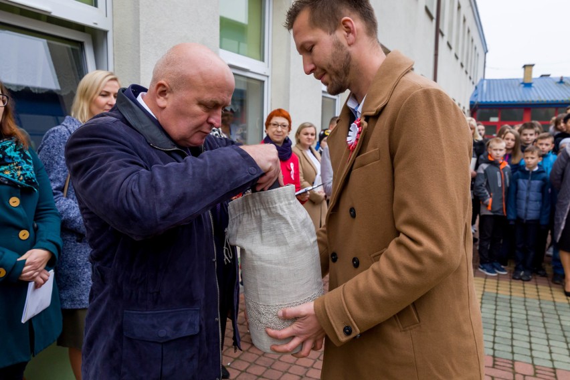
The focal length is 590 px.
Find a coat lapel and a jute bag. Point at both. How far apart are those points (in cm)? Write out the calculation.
Coat lapel: at (368, 112), depth ≈ 170.0 cm
Jute bag: at (273, 259), depth ≈ 164.8 cm
Gap in the image plane ≈ 49.8 cm
Depth gap = 170.0 − 164.8 = 5.2 cm
Total distance = √(gap in the image plane² + depth gap²) = √(49.8² + 5.2²) = 50.1 cm
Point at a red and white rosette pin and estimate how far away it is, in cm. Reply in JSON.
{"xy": [354, 135], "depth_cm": 178.4}
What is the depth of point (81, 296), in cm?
263.6
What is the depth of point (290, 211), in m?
1.665
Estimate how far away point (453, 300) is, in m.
1.686
